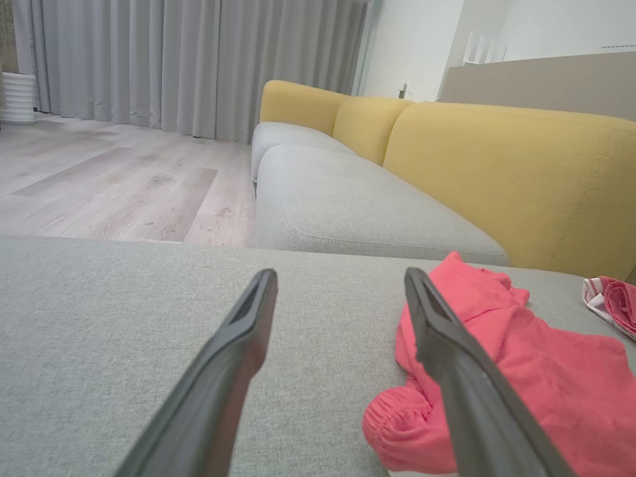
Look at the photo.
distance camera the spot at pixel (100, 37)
2.9 m
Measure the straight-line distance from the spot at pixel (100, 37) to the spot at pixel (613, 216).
3.8 m
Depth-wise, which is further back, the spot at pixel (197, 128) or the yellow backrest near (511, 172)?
the spot at pixel (197, 128)
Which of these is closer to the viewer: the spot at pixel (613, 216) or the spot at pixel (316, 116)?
the spot at pixel (613, 216)
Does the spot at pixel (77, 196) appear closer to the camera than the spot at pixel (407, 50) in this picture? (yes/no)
yes
